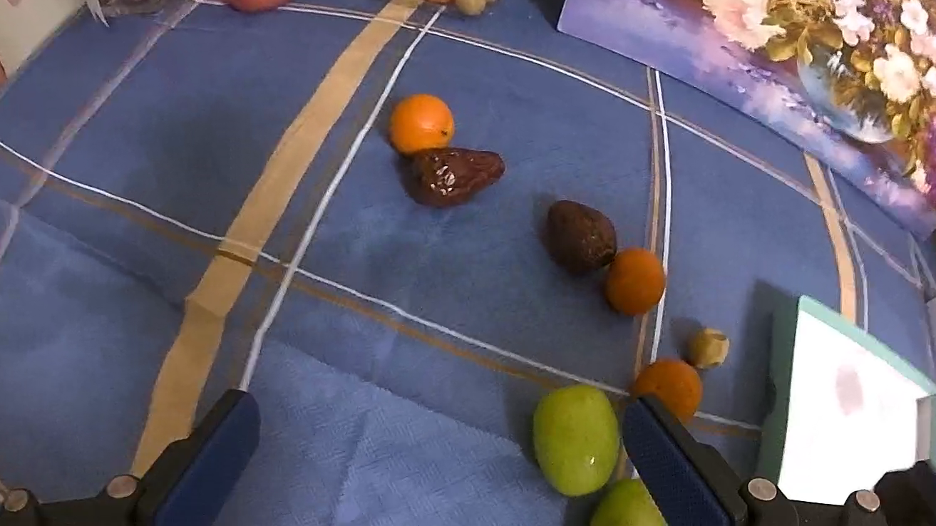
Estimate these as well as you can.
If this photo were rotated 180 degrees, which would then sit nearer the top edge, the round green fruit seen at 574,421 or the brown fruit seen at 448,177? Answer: The round green fruit
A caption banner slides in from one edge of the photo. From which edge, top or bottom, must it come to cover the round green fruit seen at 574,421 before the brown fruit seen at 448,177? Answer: Bottom
